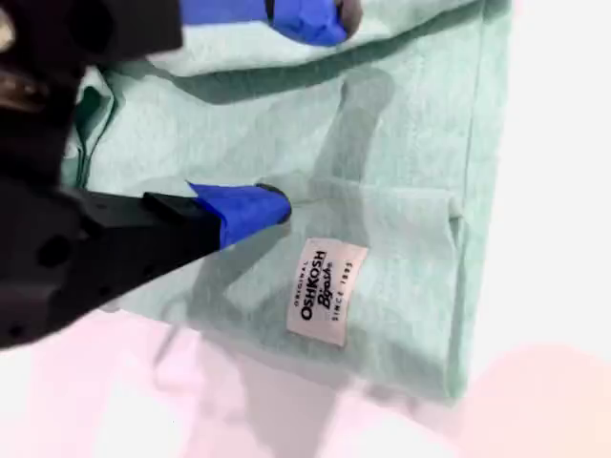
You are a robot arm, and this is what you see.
- Let me know the depth of the surface at [581, 168]. Give it in millimeters.
- Around 88 mm
- Give the depth of the surface at [366, 430] relative to the camera. Give it in millimeters.
- Around 113 mm
- camera to the surface at [535, 395] distance pls
Give it in millimeters.
- Around 91 mm
- What's the distance from my viewpoint to the surface at [488, 440] (millimeters)?
- Around 96 mm
